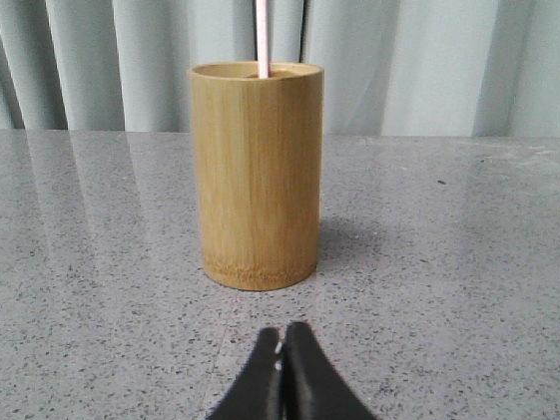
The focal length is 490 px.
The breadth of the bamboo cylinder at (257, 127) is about 2.9 inches.
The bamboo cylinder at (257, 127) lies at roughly 10.2 inches from the camera.
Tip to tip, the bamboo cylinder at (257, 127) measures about 5.8 inches.
